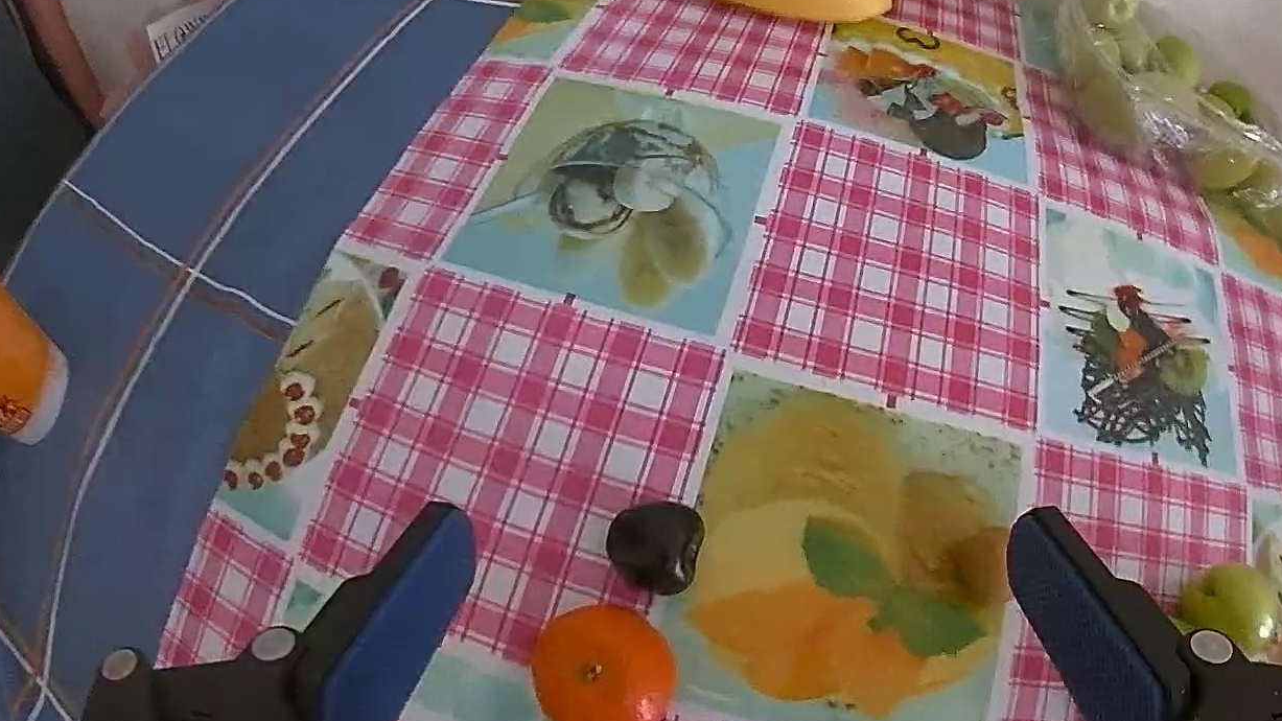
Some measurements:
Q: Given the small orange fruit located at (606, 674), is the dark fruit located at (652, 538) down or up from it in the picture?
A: up
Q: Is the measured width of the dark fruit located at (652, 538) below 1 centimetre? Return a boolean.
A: false
